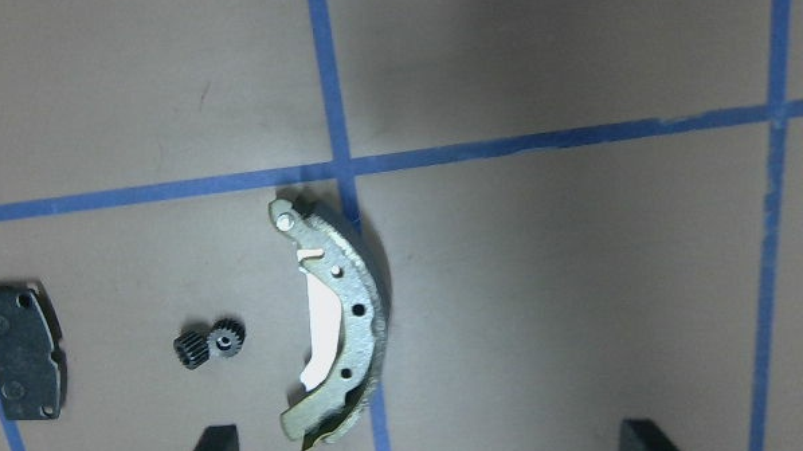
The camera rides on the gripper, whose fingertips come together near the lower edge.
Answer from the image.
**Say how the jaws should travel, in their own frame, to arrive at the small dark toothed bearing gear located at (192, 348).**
0.124 m left, 0.047 m down, 0.208 m forward

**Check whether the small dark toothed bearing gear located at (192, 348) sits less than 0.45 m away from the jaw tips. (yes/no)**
yes

